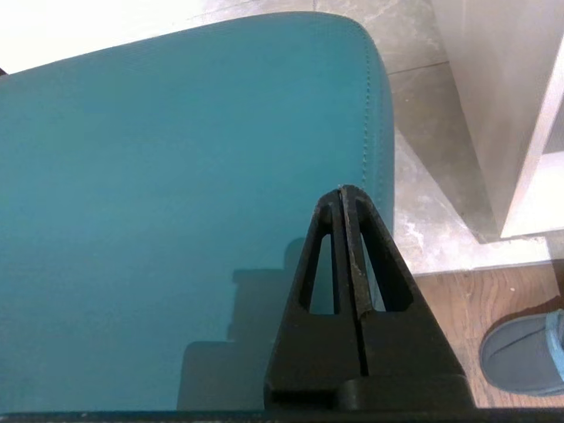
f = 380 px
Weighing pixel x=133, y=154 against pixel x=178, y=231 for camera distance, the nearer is pixel x=178, y=231.
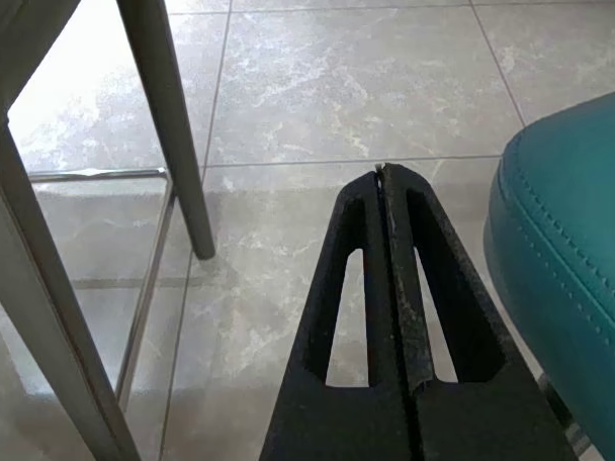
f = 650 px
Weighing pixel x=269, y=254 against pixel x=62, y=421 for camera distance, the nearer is pixel x=62, y=421.
